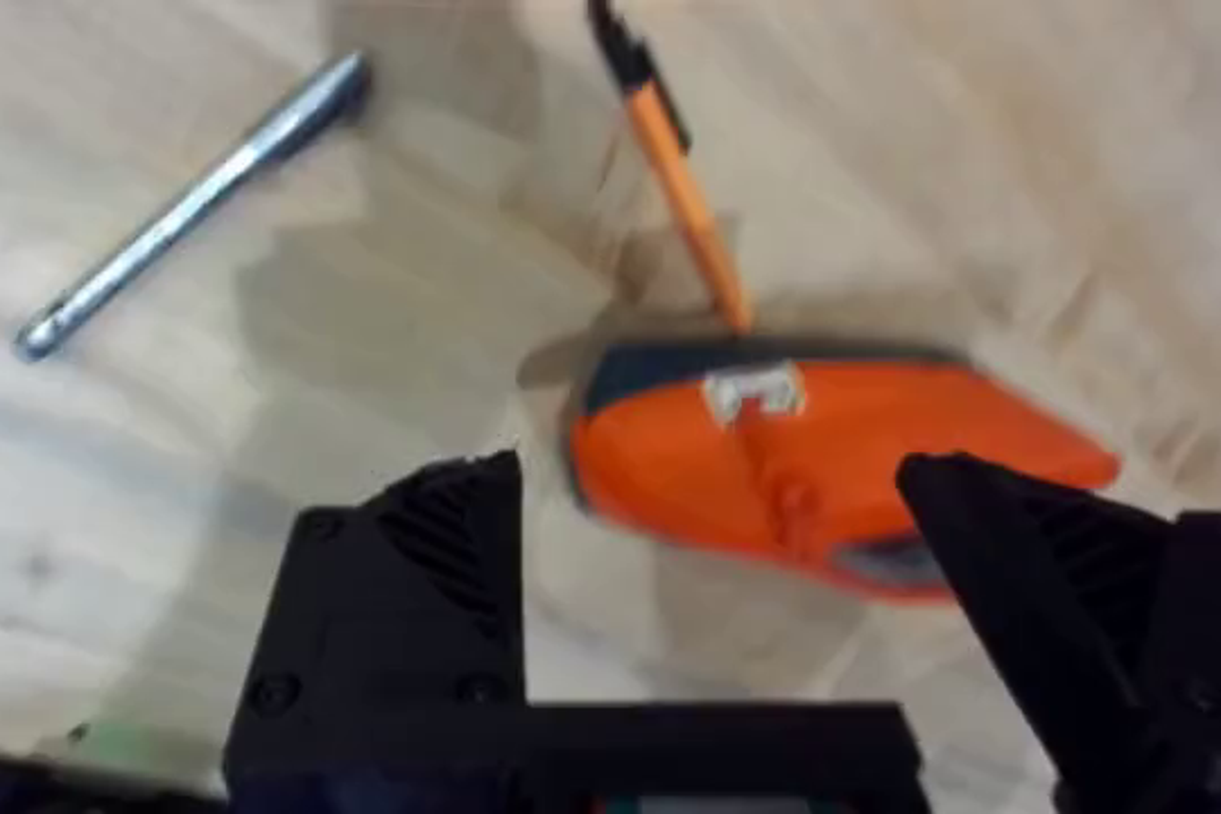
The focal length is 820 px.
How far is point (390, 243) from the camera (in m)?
0.293
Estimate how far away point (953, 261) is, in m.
0.375
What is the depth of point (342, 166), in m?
0.277
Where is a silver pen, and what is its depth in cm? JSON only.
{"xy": [184, 209], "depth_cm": 26.1}
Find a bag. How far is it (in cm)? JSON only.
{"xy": [806, 455], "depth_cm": 30.0}
